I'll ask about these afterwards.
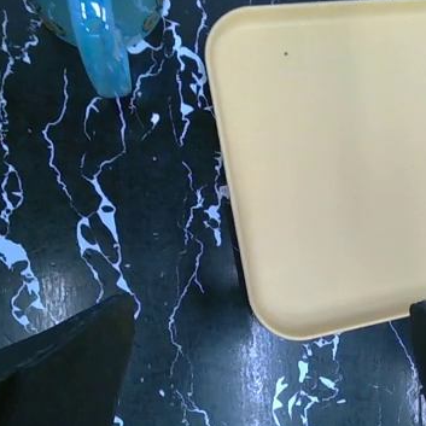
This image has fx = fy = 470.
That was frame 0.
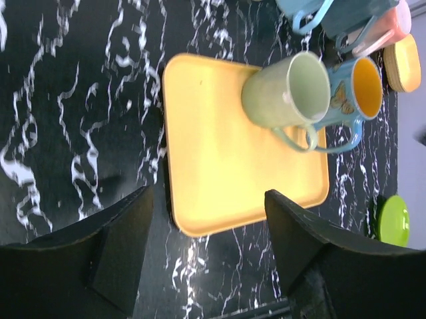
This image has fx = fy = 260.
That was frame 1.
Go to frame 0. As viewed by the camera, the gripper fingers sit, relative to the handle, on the right.
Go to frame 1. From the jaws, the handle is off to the right as seen in the photo.
